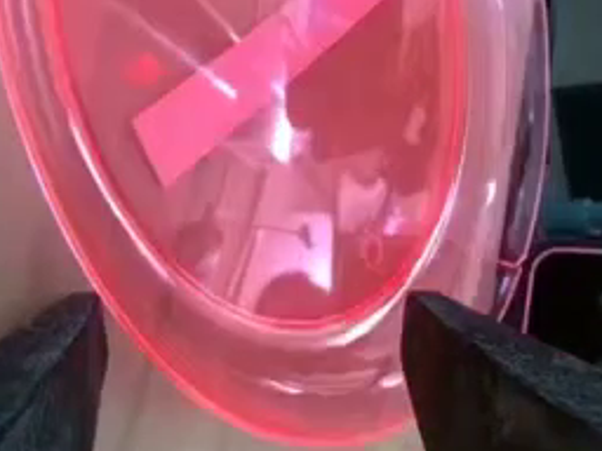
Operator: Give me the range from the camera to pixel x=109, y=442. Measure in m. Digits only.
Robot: 0.101
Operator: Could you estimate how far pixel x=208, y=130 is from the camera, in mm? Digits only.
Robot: 122
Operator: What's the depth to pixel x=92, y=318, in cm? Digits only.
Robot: 9.8
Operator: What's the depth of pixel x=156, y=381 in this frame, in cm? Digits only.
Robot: 10.9
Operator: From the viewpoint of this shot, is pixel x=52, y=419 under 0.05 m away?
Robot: Nope
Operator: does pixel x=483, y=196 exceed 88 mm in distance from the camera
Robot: Yep
